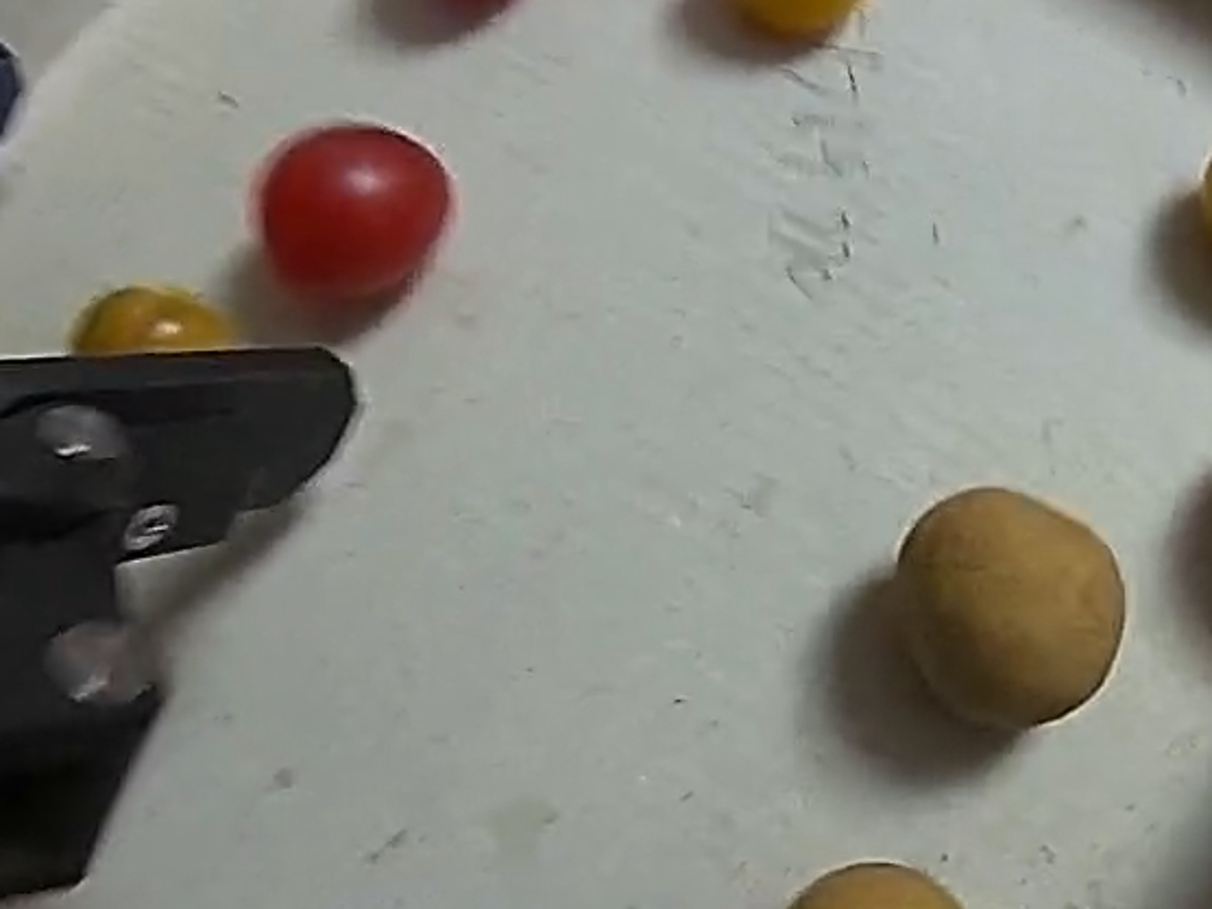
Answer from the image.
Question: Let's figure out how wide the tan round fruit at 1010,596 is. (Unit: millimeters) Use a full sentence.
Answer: The true width of the tan round fruit at 1010,596 is 24 millimeters.

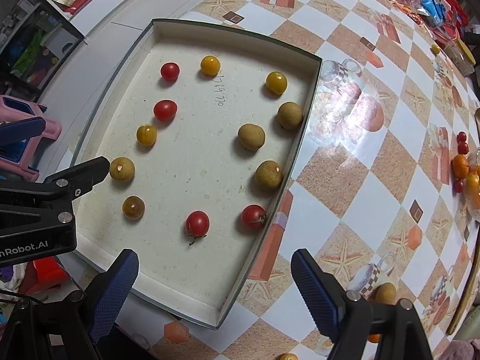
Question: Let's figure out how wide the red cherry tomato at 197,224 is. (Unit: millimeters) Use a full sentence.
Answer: The true width of the red cherry tomato at 197,224 is 23 millimeters.

